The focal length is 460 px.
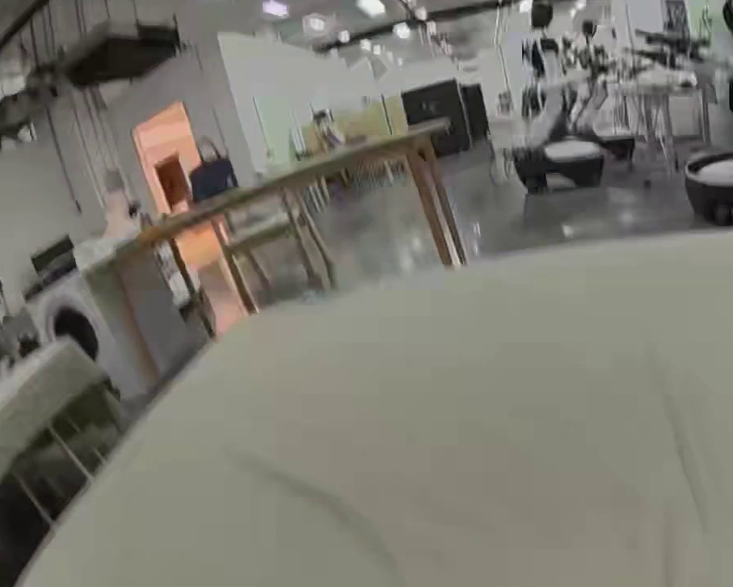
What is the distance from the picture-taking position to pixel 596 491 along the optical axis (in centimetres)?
32.0

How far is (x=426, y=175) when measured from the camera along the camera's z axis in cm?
169.3

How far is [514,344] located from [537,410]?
0.516ft

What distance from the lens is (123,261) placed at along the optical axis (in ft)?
6.82

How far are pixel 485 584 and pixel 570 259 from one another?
0.67 m

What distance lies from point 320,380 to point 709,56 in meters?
2.20

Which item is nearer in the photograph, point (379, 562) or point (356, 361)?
point (379, 562)

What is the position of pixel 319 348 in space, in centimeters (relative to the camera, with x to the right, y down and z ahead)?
(-8.4, 9.3, 81.7)

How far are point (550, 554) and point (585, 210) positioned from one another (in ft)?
9.64

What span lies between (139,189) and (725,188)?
7.70m

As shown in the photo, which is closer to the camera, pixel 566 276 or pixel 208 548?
pixel 208 548

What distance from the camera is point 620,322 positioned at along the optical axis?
1.815ft

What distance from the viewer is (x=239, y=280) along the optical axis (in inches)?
122.64

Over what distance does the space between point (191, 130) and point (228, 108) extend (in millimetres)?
751

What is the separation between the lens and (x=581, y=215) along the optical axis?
107.32 inches

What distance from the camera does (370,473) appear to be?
457 millimetres

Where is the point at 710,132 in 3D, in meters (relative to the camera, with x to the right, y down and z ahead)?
(3.027, -1.733, 3.371)

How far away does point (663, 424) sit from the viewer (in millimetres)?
356

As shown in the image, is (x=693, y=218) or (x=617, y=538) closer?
(x=617, y=538)

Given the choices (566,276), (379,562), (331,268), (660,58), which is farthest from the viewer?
(331,268)

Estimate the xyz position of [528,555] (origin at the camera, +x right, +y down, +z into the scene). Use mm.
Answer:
(115, 198, 291)

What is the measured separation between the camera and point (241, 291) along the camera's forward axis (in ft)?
10.29

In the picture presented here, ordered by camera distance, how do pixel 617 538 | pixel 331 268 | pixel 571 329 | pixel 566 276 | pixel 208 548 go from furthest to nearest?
pixel 331 268 → pixel 566 276 → pixel 571 329 → pixel 208 548 → pixel 617 538
